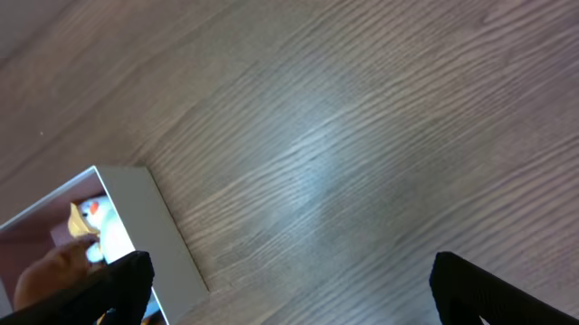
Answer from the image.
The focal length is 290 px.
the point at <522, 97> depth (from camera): 0.327 meters
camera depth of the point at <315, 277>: 0.361 meters
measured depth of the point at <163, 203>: 0.398 meters
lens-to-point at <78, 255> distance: 0.357 meters
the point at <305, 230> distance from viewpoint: 0.366 meters
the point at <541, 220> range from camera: 0.318 meters
